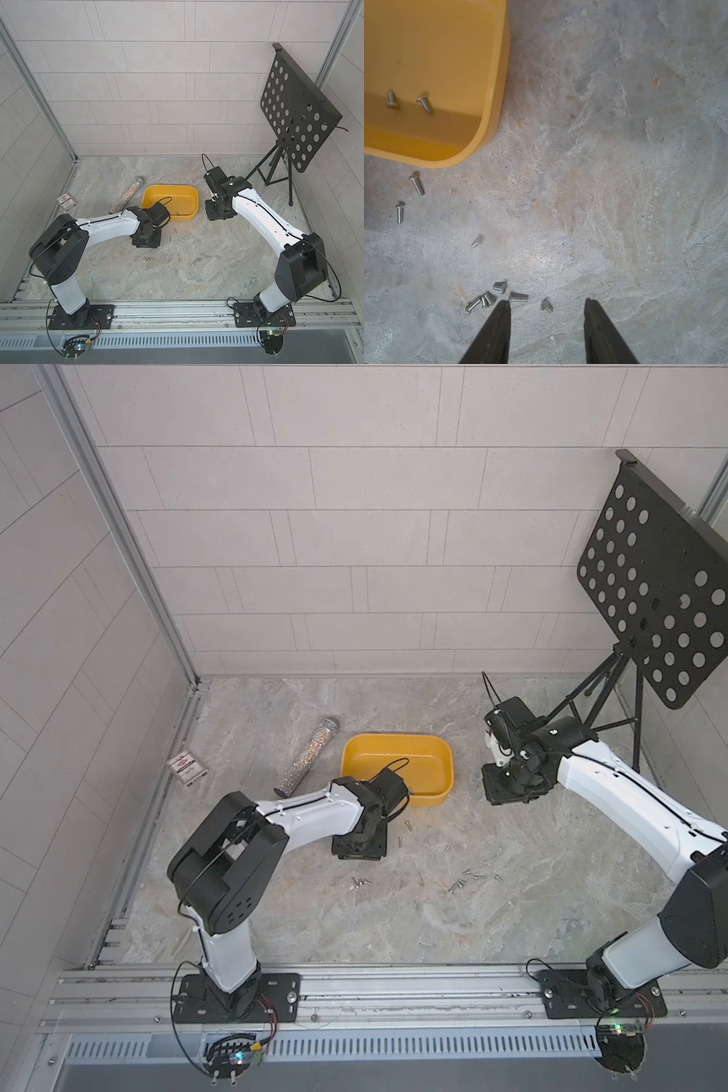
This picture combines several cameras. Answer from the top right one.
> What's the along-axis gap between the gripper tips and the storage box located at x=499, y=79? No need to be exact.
13 cm
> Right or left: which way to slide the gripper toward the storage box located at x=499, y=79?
left
